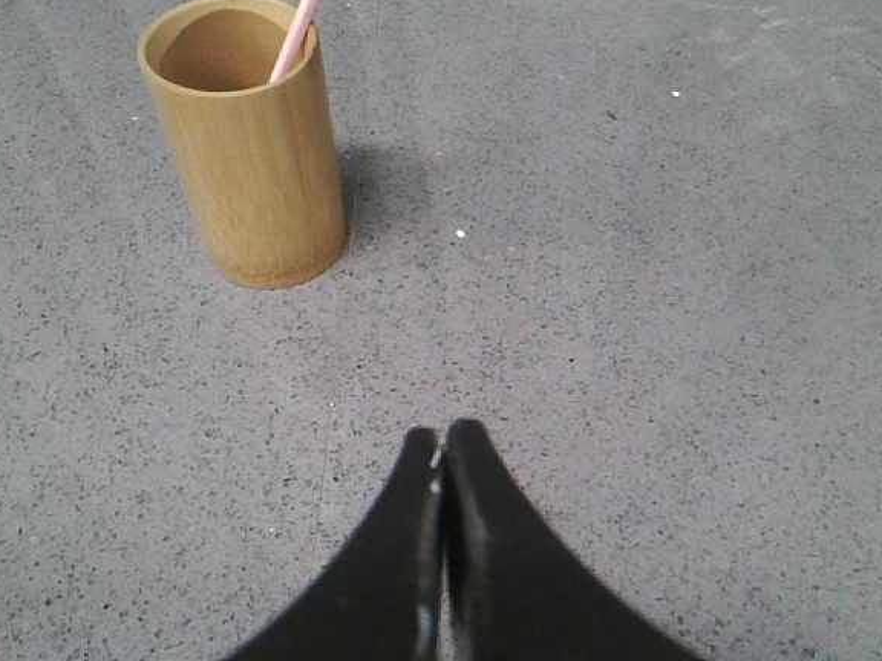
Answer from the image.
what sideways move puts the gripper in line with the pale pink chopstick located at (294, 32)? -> Left by 70 millimetres.
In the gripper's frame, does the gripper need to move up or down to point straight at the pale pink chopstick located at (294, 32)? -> Up.
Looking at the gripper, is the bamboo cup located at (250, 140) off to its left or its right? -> Left.
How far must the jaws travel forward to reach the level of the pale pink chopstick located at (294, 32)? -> ~255 millimetres.
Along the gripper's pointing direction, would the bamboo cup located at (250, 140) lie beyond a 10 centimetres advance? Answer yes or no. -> Yes.
